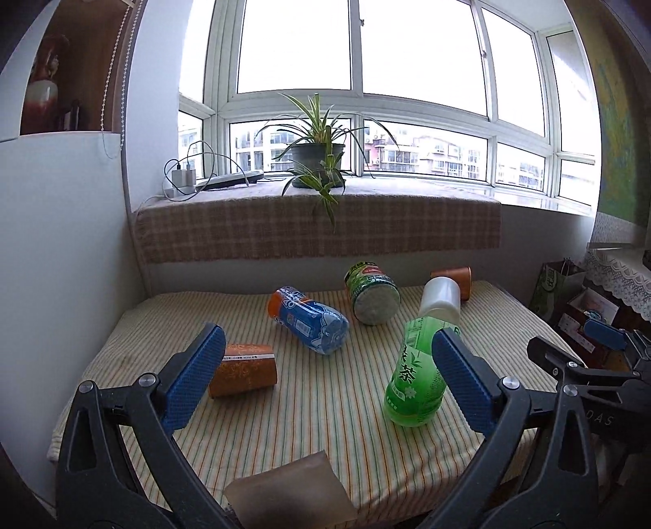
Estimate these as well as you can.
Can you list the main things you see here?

Bottles, a can, cups, a potted plant, windows, striped cloth, gripper jaws

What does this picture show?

Two dark gripper arms with blue pads reach over a striped cloth scattered with containers, in front of a wide curved window.

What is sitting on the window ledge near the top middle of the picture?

It's a potted plant with long, thin green leaves.

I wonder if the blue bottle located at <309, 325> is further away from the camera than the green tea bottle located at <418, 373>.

Yes

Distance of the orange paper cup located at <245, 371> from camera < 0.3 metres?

Yes

